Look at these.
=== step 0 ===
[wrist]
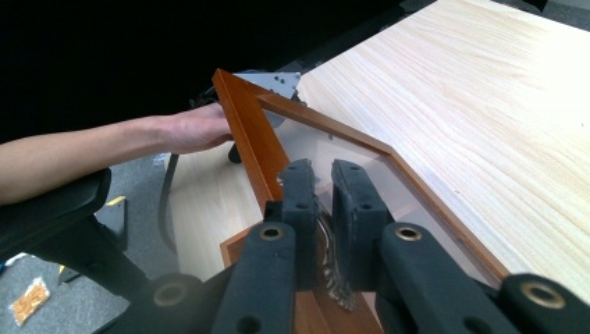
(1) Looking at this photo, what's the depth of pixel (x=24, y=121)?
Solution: approximately 77.3 centimeters
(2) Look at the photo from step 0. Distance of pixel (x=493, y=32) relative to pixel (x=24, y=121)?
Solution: approximately 104.6 centimeters
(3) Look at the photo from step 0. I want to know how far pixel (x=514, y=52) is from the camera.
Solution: approximately 40.8 centimeters
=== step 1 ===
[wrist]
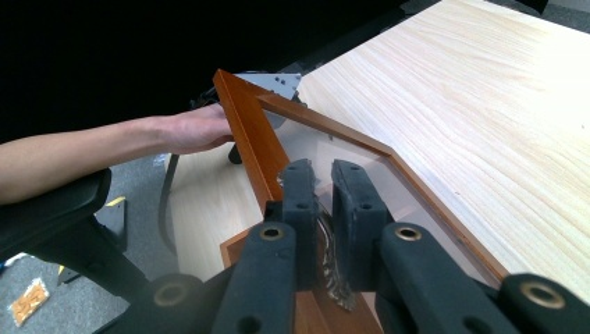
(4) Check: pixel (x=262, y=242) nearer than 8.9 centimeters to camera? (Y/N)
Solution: Y
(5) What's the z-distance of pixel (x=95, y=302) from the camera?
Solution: approximately 123.8 centimeters
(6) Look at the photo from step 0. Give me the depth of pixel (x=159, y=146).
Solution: approximately 37.4 centimeters
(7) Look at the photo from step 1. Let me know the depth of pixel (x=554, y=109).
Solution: approximately 34.0 centimeters
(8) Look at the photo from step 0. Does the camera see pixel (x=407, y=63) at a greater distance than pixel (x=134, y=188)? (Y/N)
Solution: N
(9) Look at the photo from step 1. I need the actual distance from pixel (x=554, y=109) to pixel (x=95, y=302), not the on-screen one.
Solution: approximately 156.4 centimeters
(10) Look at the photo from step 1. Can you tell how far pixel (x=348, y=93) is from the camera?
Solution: approximately 46.8 centimeters
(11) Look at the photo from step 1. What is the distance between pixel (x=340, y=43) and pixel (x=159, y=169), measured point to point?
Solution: approximately 114.5 centimeters
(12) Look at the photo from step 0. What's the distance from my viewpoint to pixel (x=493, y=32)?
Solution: approximately 44.4 centimeters
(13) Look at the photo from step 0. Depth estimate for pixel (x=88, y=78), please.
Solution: approximately 79.7 centimeters
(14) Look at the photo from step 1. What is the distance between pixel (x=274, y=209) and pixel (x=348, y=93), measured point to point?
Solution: approximately 41.0 centimeters
